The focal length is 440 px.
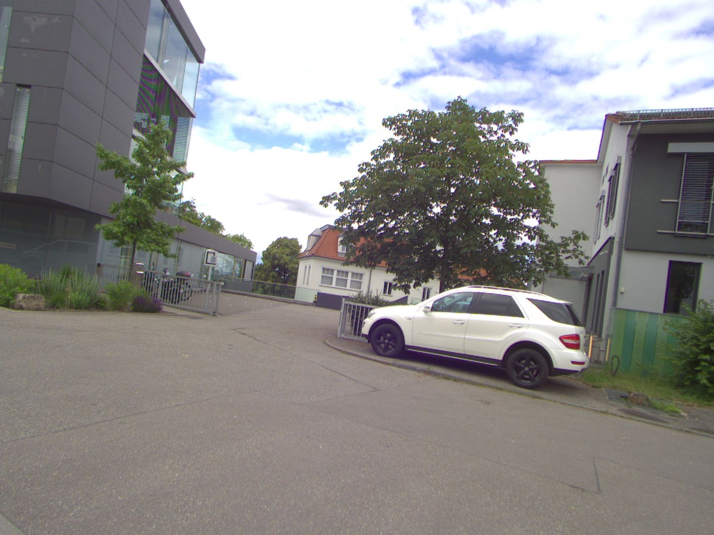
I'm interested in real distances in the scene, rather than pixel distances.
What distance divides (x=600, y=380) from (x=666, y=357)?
4.65 ft

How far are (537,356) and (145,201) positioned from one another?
10216mm

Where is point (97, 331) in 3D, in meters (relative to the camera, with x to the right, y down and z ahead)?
(-4.75, 1.14, 7.77)

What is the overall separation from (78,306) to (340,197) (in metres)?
8.17

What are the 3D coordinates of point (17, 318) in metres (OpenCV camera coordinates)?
(-6.41, 0.92, 7.92)

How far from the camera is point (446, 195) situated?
12.0 m

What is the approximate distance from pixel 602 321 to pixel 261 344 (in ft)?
37.9

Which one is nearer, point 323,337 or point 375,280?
point 323,337

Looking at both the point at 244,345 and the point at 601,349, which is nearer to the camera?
the point at 244,345

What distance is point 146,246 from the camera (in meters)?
12.0

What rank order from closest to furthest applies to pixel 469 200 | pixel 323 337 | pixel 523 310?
pixel 523 310, pixel 469 200, pixel 323 337

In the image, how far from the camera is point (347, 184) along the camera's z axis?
574 inches

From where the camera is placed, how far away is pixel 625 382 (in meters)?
10.4

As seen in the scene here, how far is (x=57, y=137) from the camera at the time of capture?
1285 cm

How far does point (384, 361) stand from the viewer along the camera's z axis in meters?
9.12

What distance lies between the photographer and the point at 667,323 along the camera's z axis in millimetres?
10900

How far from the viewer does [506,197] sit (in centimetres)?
1199

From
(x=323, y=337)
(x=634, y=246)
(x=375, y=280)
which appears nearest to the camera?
(x=323, y=337)

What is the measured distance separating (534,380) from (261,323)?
28.5ft

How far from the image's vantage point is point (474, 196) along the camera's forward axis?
41.9ft

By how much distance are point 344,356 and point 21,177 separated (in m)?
11.3

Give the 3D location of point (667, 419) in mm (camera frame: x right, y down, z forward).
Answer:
(5254, 2495, 7738)

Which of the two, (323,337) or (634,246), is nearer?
(323,337)
